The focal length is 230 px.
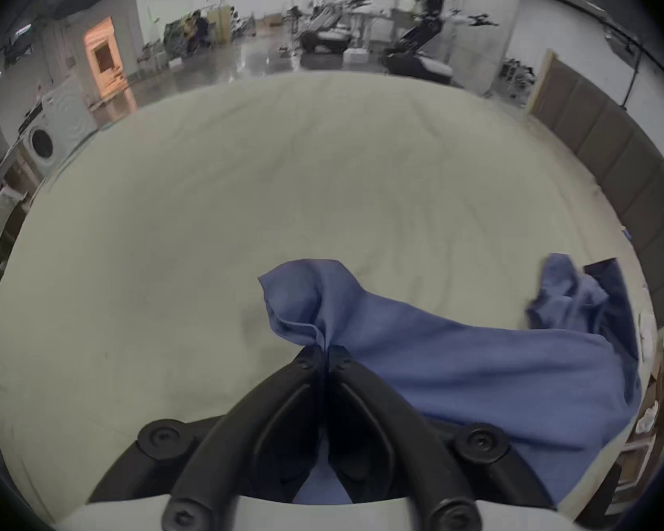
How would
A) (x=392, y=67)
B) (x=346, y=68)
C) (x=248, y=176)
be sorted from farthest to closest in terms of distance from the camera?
(x=346, y=68) > (x=392, y=67) > (x=248, y=176)

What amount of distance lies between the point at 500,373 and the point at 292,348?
0.174m

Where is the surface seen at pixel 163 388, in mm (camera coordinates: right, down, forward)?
(-128, 98, 125)

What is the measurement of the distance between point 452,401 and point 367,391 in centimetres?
10.4

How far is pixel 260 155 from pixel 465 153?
31.7 centimetres

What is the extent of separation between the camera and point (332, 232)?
7.91 inches

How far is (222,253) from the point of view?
184mm

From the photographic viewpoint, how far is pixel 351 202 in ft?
0.722

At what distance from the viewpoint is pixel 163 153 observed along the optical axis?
0.858 ft

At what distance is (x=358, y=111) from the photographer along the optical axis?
33.4cm

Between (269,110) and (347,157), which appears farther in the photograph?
(269,110)

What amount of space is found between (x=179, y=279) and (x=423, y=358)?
0.687ft

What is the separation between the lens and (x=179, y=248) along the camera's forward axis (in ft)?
0.603

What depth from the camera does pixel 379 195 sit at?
0.228 meters

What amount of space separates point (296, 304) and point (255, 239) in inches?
3.71

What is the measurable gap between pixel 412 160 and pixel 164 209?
316mm

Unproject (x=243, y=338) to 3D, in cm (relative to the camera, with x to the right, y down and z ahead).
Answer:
(-6.5, 5.4, 15.2)

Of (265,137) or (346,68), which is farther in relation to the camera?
(346,68)

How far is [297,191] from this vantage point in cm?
22.4

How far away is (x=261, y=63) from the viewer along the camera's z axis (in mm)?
2106

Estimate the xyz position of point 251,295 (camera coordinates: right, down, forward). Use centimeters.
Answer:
(-6.3, 2.4, 16.9)

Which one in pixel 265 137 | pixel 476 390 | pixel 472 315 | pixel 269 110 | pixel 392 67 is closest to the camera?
pixel 476 390

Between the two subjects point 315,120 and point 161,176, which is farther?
point 315,120
